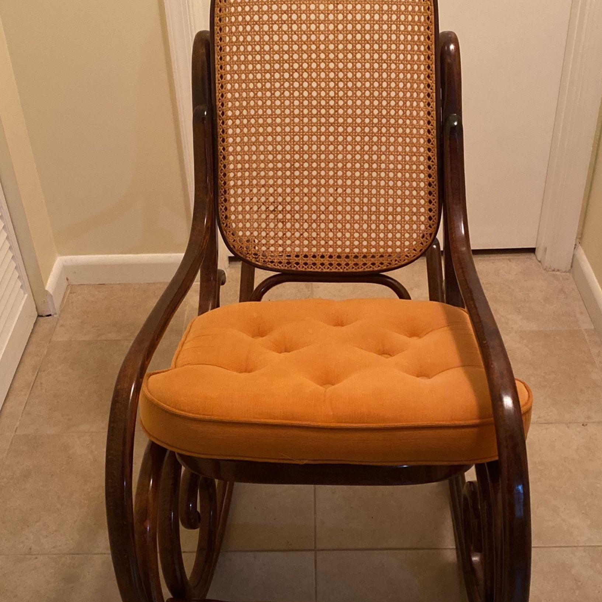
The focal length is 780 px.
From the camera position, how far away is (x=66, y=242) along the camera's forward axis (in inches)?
83.6

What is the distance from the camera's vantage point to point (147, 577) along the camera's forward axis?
103cm

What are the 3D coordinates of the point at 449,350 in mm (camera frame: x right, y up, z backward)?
(218, -74, -1161)

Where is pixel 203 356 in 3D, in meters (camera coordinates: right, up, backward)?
(-0.15, -0.08, -1.17)

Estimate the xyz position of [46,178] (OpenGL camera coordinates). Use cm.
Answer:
(-66, 32, -202)

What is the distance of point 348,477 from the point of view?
1.08 m

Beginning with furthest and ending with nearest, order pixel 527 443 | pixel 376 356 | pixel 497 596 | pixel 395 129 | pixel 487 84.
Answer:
pixel 487 84 > pixel 527 443 > pixel 395 129 > pixel 376 356 > pixel 497 596

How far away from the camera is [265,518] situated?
4.98 feet

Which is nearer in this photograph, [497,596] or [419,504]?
[497,596]

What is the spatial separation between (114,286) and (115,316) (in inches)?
5.8

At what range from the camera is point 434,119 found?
1366mm

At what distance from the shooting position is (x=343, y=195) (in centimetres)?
145

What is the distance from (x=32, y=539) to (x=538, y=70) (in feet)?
5.10

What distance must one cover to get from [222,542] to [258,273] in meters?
0.90

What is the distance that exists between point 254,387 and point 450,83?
628 millimetres

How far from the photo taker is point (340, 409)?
3.38 ft

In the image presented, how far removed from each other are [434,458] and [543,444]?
707mm

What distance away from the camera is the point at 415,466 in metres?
1.07

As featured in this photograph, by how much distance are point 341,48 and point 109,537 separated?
2.92 feet

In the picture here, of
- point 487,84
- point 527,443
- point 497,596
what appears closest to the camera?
point 497,596

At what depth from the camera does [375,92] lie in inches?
54.7

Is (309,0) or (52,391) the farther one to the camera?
(52,391)

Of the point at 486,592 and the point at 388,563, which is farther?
the point at 388,563
